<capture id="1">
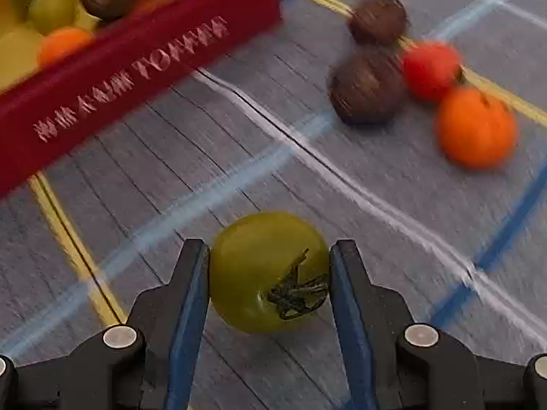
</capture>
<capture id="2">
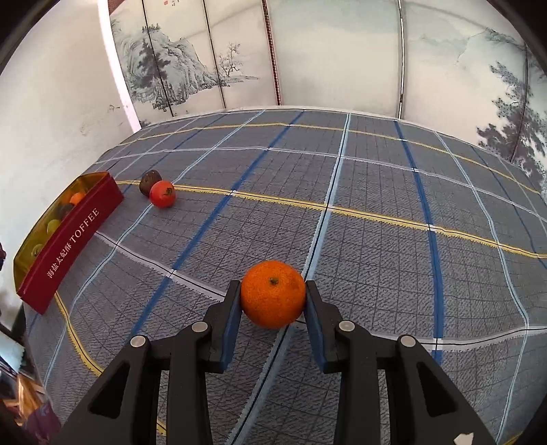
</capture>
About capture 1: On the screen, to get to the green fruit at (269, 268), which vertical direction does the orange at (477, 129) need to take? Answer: Down.
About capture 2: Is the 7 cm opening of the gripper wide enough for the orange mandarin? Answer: Yes.
